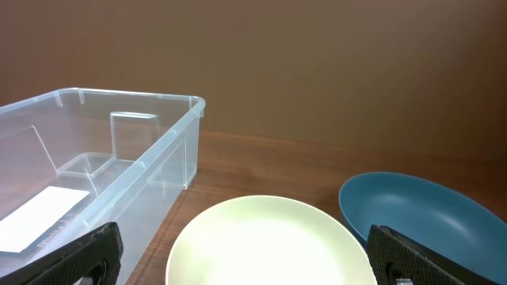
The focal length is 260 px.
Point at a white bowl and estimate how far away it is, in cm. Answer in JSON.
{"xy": [263, 240], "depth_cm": 33.2}
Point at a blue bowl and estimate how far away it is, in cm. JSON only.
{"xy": [398, 201], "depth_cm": 40.9}
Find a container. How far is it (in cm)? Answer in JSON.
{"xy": [104, 142], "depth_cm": 49.9}
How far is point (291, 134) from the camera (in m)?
0.628
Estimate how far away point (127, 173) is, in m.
0.223
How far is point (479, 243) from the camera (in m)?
0.325
